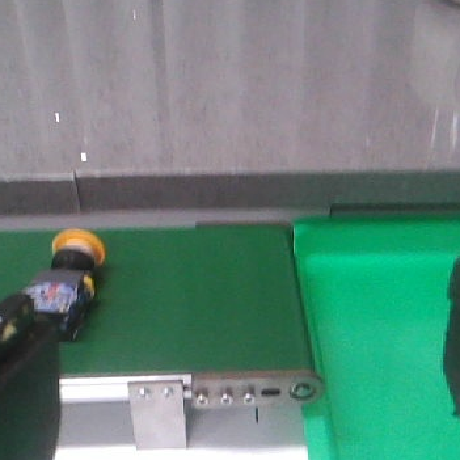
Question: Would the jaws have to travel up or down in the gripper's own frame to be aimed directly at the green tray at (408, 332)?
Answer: down

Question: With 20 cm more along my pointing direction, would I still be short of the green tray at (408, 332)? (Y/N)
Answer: Y

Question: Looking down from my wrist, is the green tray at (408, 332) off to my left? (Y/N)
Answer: N

